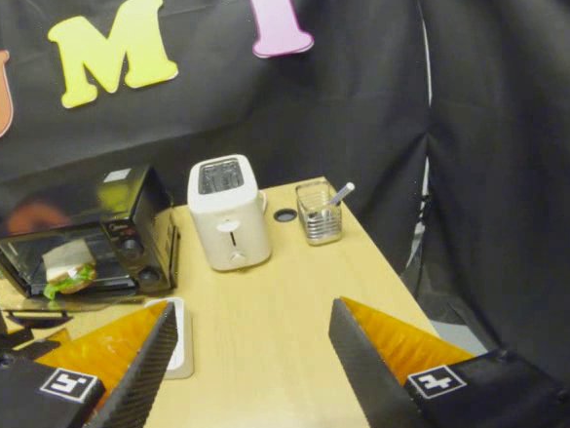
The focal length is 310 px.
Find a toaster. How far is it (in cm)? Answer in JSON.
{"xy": [225, 212], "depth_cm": 47.8}
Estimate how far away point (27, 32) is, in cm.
66.7
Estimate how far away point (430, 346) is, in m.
0.083
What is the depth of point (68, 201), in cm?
52.0
